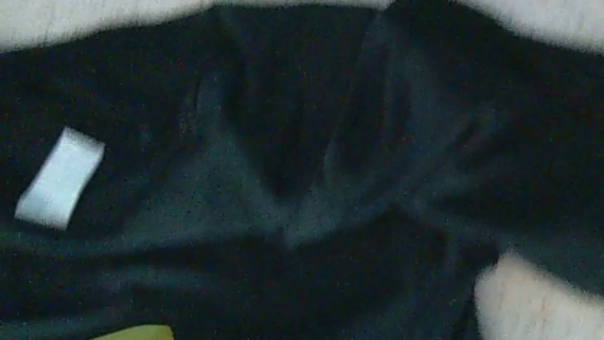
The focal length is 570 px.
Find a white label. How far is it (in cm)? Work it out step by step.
Location: (49, 199)
Endpoints: (38, 222), (83, 135)
Size in the image = √((83 − 38)² + (222 − 135)²) = 98 px
True size ≈ 5.3 cm
Distance = focal length × true size ÷ size in the image = 570 × 5.3 ÷ 98 = 30.8 cm
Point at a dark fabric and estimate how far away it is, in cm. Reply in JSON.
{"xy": [312, 180], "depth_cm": 26.2}
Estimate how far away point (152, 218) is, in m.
0.290
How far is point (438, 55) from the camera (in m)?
0.258
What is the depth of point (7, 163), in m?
0.325
